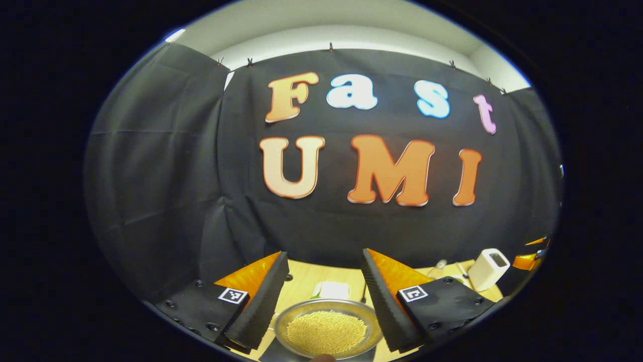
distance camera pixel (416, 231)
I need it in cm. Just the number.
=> 57.8
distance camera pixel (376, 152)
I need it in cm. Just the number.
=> 54.9
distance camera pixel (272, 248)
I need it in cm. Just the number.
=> 80.8
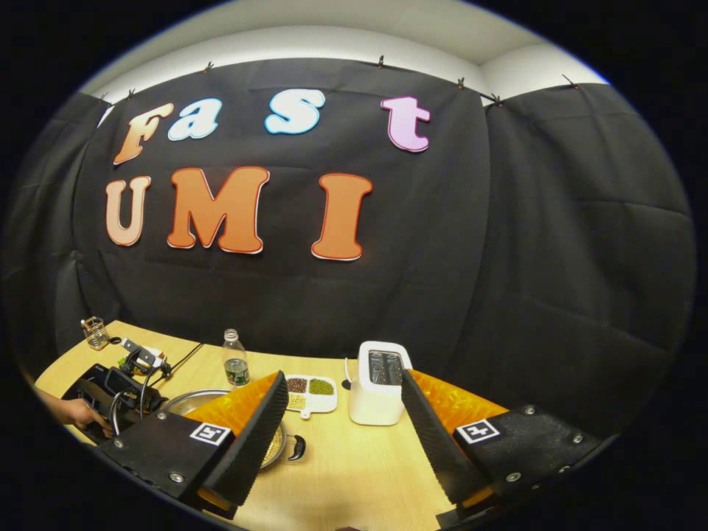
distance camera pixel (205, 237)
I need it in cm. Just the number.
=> 71.0
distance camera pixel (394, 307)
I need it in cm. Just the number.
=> 89.7
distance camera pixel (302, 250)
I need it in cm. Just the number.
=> 78.3
